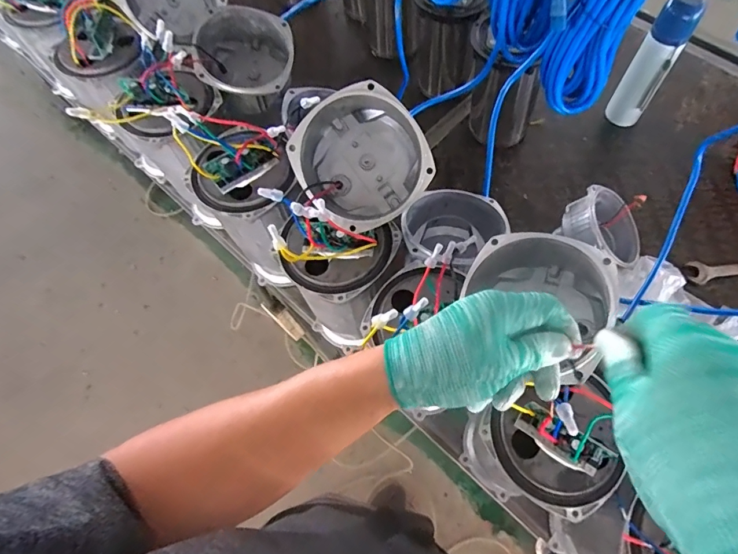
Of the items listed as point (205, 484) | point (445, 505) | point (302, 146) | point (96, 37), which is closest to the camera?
point (205, 484)

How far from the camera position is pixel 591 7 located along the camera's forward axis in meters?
0.381

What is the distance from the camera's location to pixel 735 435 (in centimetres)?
15.7

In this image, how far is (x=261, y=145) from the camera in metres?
0.525

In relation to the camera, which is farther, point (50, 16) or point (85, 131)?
point (85, 131)

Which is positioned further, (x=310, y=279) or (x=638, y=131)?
(x=638, y=131)

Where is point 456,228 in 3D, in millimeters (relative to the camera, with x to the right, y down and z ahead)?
(132, -72, 599)

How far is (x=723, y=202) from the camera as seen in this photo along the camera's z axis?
0.730 meters

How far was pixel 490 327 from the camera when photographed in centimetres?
28.3

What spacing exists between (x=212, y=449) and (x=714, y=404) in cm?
30.9

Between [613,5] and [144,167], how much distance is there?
2.739ft

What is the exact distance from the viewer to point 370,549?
0.347 meters

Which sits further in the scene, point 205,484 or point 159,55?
point 159,55

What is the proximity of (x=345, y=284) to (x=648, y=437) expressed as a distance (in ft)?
1.086

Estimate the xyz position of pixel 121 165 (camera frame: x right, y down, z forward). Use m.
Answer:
(-1.055, -0.482, 1.931)

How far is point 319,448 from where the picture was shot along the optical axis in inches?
12.59

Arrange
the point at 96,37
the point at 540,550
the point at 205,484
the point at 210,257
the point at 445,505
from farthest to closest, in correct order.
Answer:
the point at 210,257 > the point at 445,505 > the point at 540,550 > the point at 96,37 > the point at 205,484

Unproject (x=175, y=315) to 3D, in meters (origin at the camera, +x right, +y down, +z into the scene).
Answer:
(-0.862, 0.175, 1.997)

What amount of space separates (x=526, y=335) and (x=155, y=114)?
0.537 meters

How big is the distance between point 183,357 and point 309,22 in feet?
5.298

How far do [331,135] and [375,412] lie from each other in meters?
0.325

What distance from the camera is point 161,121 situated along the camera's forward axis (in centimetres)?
57.8

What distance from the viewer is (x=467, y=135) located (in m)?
0.853
